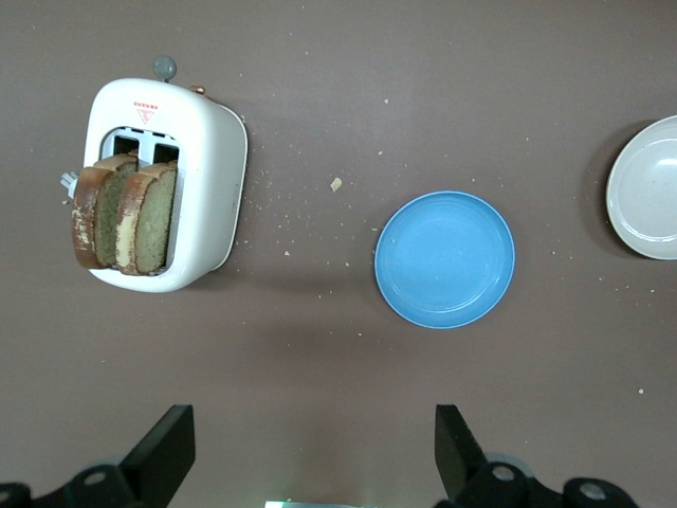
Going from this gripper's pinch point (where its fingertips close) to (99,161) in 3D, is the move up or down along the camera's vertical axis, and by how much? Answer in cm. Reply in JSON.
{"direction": "up", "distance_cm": 15.4}

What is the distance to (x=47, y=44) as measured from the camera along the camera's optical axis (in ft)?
1.785

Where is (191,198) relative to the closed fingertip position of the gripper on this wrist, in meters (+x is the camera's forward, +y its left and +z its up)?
(0.260, 0.146, 0.125)

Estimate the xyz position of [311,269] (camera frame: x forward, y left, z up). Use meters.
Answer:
(0.603, 0.045, -0.016)

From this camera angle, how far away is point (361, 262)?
23.68 inches

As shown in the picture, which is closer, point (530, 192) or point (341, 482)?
point (530, 192)

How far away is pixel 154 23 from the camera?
0.539 metres

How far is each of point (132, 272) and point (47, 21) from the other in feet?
1.340

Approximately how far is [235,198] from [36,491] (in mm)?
605

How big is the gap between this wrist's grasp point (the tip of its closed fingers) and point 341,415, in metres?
0.519

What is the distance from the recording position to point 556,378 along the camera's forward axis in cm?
63.7

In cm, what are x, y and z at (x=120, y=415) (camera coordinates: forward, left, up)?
(64.9, 35.5, -25.0)

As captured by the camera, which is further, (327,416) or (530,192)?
(327,416)

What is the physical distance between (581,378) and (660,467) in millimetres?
212

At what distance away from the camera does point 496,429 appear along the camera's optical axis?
0.653 m

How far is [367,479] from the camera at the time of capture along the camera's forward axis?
672 mm

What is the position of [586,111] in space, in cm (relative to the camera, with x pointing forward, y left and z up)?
(56.1, -33.7, 20.3)

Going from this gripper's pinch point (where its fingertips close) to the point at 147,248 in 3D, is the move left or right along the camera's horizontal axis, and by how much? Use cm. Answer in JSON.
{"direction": "left", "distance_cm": 17.9}

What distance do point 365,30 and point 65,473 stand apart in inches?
32.62

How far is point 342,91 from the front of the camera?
556mm

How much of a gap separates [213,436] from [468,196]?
541 millimetres

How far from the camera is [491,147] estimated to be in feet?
1.872

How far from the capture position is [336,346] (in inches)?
24.67

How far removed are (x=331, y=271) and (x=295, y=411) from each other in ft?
0.769

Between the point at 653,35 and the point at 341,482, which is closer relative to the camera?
the point at 653,35
